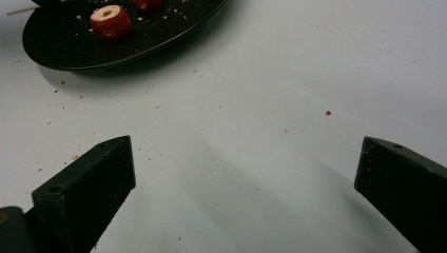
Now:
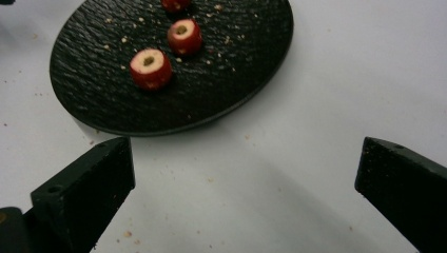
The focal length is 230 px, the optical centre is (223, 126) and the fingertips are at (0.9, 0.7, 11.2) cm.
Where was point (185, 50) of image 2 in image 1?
[145, 5]
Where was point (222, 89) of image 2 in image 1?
[173, 30]
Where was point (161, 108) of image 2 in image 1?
[117, 51]
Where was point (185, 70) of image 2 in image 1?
[144, 25]
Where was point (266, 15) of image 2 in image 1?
out of view
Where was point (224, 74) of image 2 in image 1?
[176, 22]
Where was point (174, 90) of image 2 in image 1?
[131, 39]
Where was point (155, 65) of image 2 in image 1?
[111, 14]
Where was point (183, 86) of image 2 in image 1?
[140, 36]
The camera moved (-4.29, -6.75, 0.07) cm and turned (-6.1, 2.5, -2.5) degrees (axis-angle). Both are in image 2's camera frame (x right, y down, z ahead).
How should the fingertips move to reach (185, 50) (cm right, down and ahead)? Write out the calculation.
Same point in image 1: (145, 5)
Lens distortion: small
Corrected for the turn = (145, 5) rotated by (6.1, -2.5, 2.5) degrees = (134, -35)
Parallax in y = -35 - 50 = -85 px
Pixels from centre = -35 - 126 = -161 px
Depth = (focal length × move down - pixels from centre × move ahead) / parallax = (230 × (-6.75) - (-161) × 0.07) / (-85) = (-1552.5 - (-11.27)) / (-85) = -1541.23 / (-85) = 18.1 cm
Right of the camera = (x - centre x) × depth / focal length = (185 - 223) × 18.1 / 230 = -3.0 cm
Down from the camera = (y - centre y) × depth / focal length = (50 - 126) × 18.1 / 230 = -6.0 cm
Offset = (right, down, depth) - fingertips = (-3.0, -6.0, 18.1) - (0.9, 0.7, 11.2) = (-3.9, -6.7, 6.9) cm
Between the fingers? no
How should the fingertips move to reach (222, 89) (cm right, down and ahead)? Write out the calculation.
Same point in image 1: (173, 30)
Lens distortion: small
Corrected for the turn = (173, 30) rotated by (6.1, -2.5, 2.5) degrees = (164, -4)
Parallax in y = -4 - 89 = -93 px
Pixels from centre = -4 - 126 = -130 px
Depth = (focal length × move down - pixels from centre × move ahead) / parallax = (230 × (-6.75) - (-130) × 0.07) / (-93) = (-1552.5 - (-9.1)) / (-93) = -1543.4 / (-93) = 16.6 cm
Right of the camera = (x - centre x) × depth / focal length = (222 - 223) × 16.6 / 230 = -0.1 cm
Down from the camera = (y - centre y) × depth / focal length = (89 - 126) × 16.6 / 230 = -2.7 cm
Offset = (right, down, depth) - fingertips = (-0.1, -2.7, 16.6) - (0.9, 0.7, 11.2) = (-1.0, -3.4, 5.4) cm
Between the fingers? no
